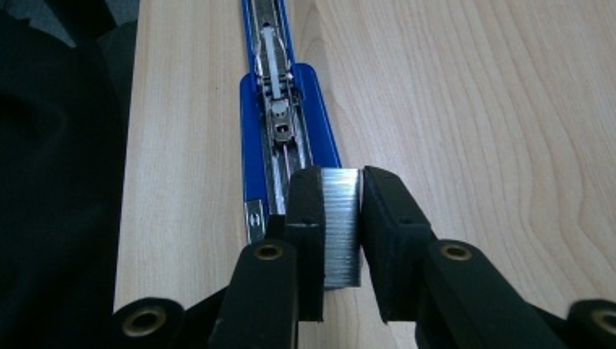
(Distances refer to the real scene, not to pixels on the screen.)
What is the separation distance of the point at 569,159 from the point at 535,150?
1.8cm

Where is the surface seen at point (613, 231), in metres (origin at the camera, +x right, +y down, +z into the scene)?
(0.159, 0.029, 0.180)

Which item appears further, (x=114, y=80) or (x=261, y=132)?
(x=114, y=80)

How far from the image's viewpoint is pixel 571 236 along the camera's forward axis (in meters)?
0.180

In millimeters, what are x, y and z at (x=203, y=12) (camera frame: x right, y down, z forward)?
(-76, -118, 255)

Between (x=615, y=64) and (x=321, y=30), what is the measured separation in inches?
7.27

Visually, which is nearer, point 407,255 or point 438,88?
point 407,255

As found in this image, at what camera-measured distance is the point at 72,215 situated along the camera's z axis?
213mm

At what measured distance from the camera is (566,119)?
20.3 cm

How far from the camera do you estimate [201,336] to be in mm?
62

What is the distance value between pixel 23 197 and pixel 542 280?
291 millimetres

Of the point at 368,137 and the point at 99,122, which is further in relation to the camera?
the point at 99,122

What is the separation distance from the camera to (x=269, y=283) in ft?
0.202

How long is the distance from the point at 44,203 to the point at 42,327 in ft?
0.228

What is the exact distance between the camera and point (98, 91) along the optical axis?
0.899ft

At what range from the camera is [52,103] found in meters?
0.234

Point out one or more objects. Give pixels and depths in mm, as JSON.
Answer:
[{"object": "dark sleeve", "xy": [41, 180], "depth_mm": 214}]

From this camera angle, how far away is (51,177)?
21.6cm
